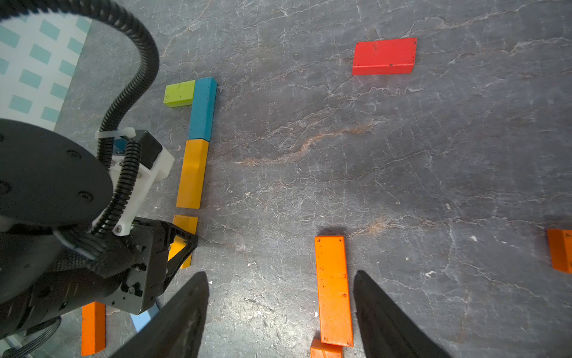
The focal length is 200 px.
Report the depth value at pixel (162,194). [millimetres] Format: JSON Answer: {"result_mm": 308}
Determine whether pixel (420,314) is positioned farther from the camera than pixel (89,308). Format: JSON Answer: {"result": false}
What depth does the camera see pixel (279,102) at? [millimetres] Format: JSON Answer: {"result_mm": 267}
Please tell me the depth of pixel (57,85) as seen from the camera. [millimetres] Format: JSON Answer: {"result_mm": 508}
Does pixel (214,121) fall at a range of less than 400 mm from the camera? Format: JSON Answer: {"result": true}
